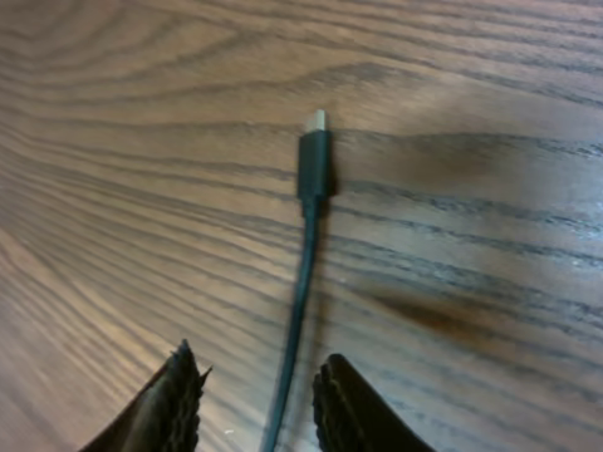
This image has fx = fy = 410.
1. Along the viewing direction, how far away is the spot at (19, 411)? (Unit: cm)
19.3
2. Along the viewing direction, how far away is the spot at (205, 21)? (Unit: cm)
14.7
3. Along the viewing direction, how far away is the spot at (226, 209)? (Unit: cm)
14.3
